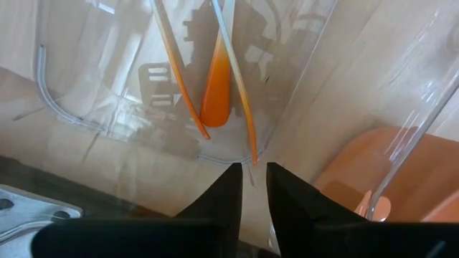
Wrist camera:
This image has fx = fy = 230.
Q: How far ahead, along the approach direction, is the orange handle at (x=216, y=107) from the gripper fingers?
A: 1.6 inches
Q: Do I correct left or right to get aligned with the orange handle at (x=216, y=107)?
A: left
